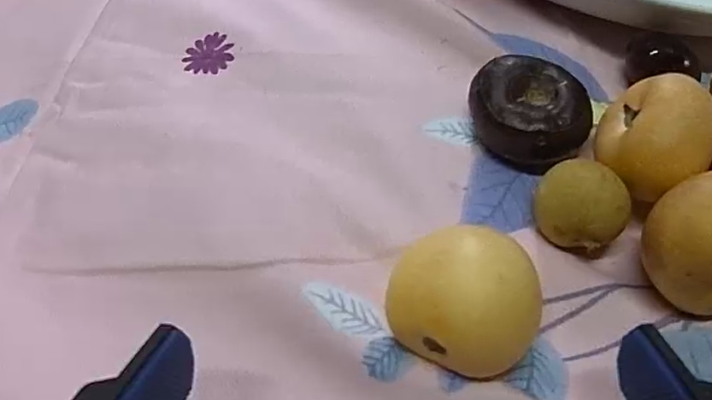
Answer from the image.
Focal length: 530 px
Prompt: Before I do anything, I need to know how wide the pale yellow fruit at (463, 300) is.
Response: About 3.9 cm.

Prompt: Quick one: depth of the pale yellow fruit at (463, 300)?
Response: About 11.8 cm.

